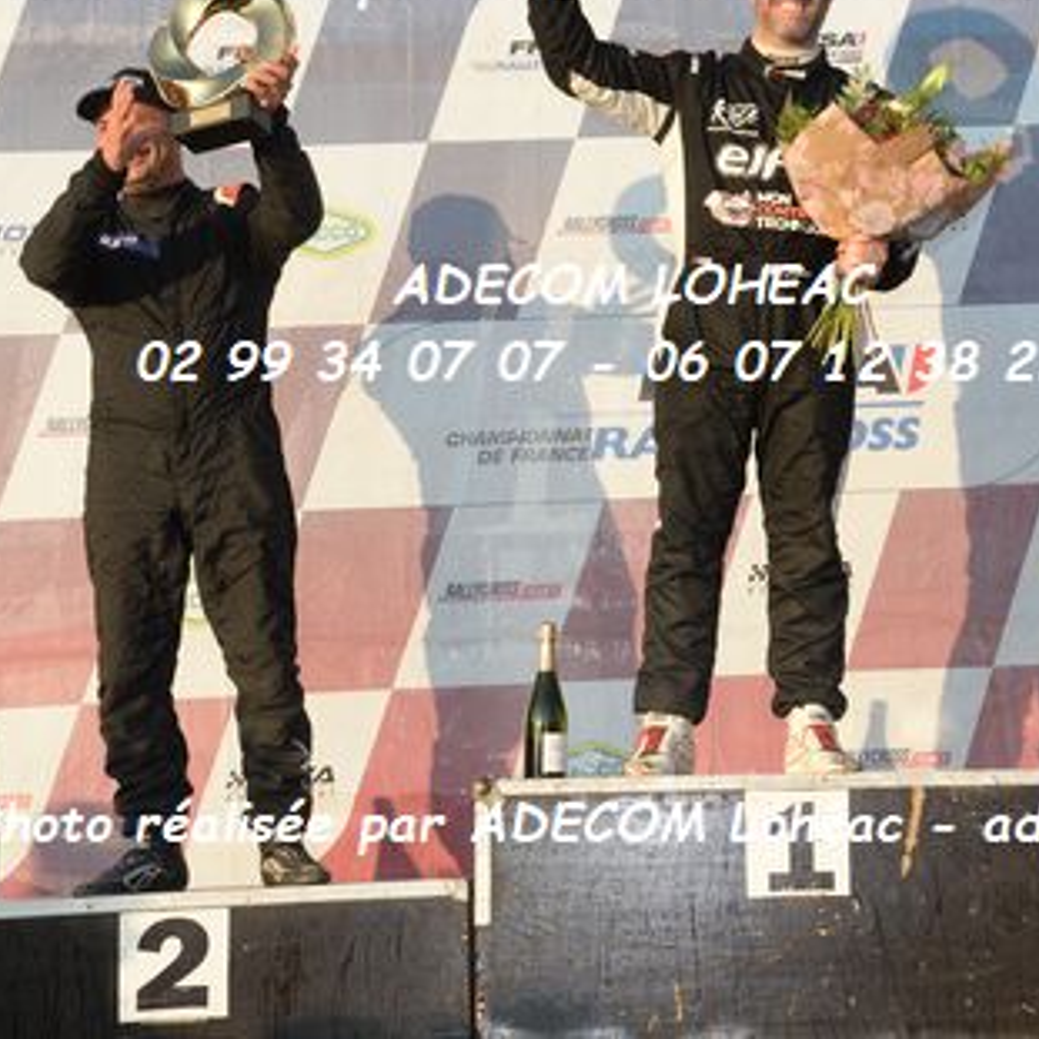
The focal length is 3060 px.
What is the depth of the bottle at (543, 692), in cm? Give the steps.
Edge pixels: (545, 621), (544, 779)
Real size ≈ 31.1 cm
Apparent size = sqrt((545 - 544)^2 + (779 - 621)^2) = 158 px
Distance = focal length * real size / apparent size = 3060 * 31.1 / 158 = 602.3 cm
